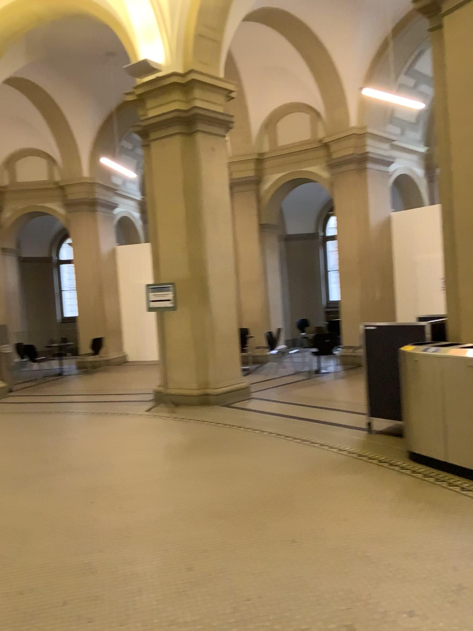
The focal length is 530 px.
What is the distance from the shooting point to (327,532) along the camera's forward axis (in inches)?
131

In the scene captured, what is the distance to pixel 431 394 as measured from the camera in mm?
4258

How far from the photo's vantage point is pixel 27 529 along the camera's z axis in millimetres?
3686

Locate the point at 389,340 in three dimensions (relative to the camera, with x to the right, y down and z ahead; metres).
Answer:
(1.40, 0.24, 4.86)

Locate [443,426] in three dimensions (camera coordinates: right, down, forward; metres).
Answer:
(1.66, 0.91, 4.24)

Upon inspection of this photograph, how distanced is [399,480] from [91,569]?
2.39 m

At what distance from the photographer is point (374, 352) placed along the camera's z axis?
16.3 feet

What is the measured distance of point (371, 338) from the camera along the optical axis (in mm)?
4957

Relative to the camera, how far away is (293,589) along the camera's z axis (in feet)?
9.02

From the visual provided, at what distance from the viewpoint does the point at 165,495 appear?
13.6 feet

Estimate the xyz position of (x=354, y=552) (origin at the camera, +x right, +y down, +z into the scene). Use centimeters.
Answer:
(69, 139, 308)

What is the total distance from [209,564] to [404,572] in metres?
1.08

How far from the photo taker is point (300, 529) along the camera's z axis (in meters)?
3.40

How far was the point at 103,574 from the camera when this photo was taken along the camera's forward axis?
9.92 feet
